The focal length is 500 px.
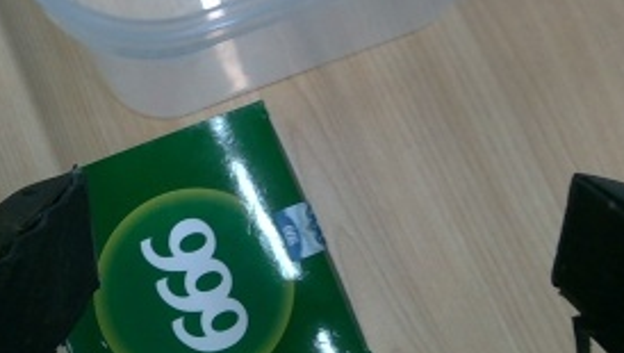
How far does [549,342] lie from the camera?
0.247 metres

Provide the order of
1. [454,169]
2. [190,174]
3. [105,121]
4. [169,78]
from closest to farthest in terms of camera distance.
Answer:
[190,174], [169,78], [105,121], [454,169]

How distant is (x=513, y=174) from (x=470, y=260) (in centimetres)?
5.0

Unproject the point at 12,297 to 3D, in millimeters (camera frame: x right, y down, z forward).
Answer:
(-40, 16, 64)

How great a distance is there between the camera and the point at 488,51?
0.853 ft

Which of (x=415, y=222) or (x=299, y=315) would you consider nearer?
(x=299, y=315)

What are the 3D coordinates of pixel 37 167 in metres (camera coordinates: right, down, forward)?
(-0.118, -0.004, 0.205)

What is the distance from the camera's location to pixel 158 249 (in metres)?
0.134

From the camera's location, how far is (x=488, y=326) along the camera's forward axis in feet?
0.789

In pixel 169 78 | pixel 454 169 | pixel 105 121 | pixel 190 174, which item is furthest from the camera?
pixel 454 169

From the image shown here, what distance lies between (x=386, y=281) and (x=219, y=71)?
0.120 m

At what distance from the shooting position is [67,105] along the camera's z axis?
21.1cm

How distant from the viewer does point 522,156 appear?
0.840ft

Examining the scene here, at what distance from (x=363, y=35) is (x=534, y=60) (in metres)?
0.101

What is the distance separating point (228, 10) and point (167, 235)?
0.063 m

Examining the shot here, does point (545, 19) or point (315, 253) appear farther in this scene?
point (545, 19)

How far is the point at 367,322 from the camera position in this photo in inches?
8.96

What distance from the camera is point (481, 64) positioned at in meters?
0.258

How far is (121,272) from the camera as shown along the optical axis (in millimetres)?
132

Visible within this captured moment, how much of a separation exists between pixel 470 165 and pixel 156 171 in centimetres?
16.5

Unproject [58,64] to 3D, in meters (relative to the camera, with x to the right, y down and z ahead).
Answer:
(-0.114, -0.050, 0.212)

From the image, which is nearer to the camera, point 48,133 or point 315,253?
point 315,253

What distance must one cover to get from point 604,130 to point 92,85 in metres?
0.259
